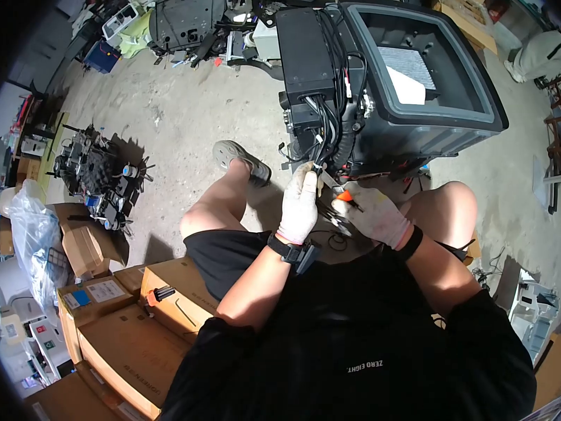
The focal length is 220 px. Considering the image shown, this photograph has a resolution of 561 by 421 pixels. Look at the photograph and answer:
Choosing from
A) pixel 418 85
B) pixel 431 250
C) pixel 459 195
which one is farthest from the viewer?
pixel 418 85

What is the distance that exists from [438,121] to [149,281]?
3.088 ft

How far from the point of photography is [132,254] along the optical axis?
1.035 meters

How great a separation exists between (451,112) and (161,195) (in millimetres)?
1144

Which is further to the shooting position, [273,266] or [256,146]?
[256,146]

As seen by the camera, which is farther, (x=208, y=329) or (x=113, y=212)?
(x=113, y=212)

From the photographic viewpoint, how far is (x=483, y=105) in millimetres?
264

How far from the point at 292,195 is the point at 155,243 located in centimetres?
95.6

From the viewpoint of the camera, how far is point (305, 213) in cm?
36.9

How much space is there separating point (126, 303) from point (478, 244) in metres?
1.529

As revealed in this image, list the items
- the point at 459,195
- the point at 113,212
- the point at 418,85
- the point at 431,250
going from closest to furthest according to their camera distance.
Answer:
the point at 431,250, the point at 459,195, the point at 418,85, the point at 113,212

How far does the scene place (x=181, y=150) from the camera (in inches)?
39.55

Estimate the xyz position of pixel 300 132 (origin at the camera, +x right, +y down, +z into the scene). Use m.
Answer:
(0.038, -0.156, 0.410)

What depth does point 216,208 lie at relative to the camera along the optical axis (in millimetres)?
514

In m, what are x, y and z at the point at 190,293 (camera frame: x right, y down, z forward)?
(-0.314, 0.274, 0.651)

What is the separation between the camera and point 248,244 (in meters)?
0.449

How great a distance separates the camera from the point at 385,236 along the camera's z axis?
332 millimetres

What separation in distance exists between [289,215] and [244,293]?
0.161 meters

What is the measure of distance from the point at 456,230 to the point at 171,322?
888mm

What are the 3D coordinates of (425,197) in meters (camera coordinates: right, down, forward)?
(0.342, -0.038, 0.430)

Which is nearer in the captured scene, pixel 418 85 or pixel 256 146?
pixel 418 85

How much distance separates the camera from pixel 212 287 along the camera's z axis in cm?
44.0

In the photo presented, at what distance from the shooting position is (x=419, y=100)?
1.324 ft
